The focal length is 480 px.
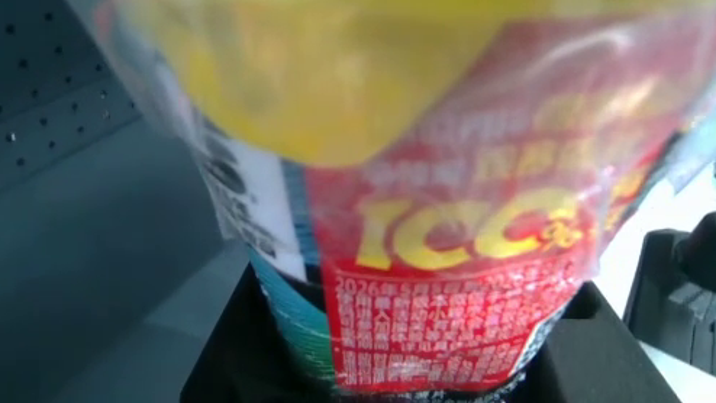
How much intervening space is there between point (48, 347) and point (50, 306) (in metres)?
0.026

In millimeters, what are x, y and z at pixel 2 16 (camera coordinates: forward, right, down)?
(259, -197, -102)

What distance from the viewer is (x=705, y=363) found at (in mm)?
459

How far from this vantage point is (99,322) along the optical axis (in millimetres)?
281

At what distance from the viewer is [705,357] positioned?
462mm

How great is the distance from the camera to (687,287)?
514 mm

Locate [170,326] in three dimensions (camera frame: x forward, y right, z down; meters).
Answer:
(0.291, -0.115, 0.077)

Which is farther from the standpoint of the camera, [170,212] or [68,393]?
[170,212]

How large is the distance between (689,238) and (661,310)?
9.6cm

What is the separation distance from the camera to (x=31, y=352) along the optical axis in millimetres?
259

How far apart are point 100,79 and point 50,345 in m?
0.184

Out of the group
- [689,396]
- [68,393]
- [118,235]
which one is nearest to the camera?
[68,393]

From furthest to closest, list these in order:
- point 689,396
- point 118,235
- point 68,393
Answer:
point 689,396 → point 118,235 → point 68,393

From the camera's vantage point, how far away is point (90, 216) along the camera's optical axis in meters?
0.323

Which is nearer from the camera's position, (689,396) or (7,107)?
(7,107)

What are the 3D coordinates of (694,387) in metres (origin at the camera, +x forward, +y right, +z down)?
(0.434, 0.315, 0.174)

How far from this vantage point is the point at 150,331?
28.6 cm

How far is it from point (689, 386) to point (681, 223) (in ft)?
0.823

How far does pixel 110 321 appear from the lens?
28.3 cm

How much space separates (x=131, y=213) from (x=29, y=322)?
93 mm

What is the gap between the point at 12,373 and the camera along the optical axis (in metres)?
0.250

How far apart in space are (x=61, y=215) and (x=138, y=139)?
3.51 inches

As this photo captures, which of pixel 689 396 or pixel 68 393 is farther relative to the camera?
pixel 689 396
